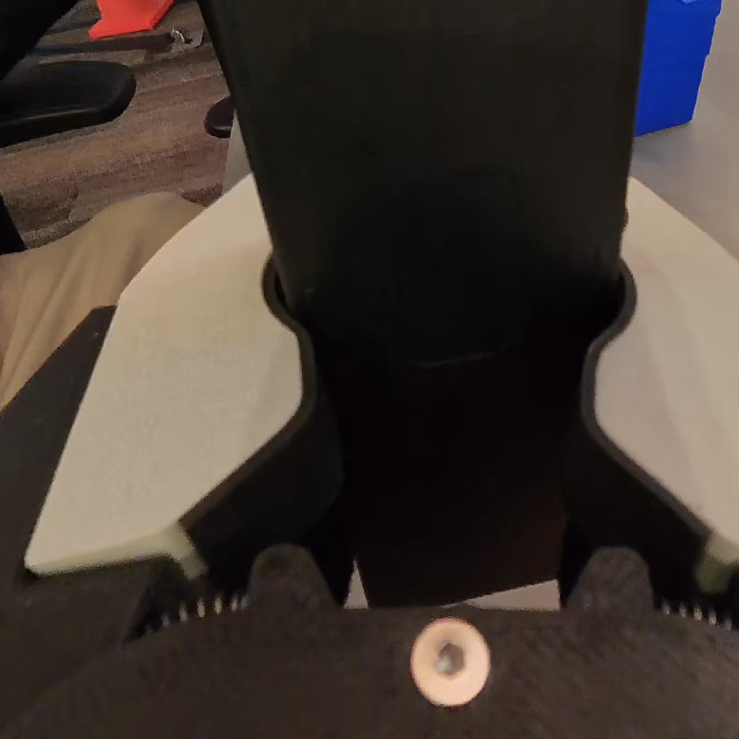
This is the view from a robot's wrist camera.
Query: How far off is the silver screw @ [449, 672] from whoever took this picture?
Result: Approximately 59 millimeters.
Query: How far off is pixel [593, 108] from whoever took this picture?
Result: Approximately 66 millimeters.
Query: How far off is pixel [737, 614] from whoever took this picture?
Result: Approximately 64 millimeters.
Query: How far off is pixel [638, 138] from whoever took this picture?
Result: Approximately 386 millimeters.
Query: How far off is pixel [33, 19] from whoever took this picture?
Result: Approximately 418 millimeters.
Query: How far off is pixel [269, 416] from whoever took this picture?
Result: Approximately 78 millimeters.
